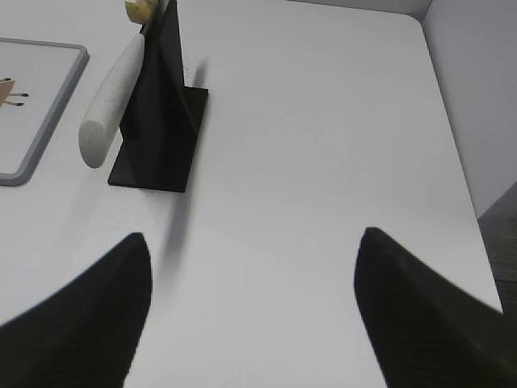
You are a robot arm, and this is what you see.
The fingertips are twenty-two centimetres off the table.
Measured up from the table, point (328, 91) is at zero centimetres.
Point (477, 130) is three centimetres above the table.
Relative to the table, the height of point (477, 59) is seven centimetres.
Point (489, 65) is eight centimetres above the table.
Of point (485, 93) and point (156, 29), point (485, 93) is lower.
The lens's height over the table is thirty-four centimetres.
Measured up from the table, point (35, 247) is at zero centimetres.
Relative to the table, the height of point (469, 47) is six centimetres.
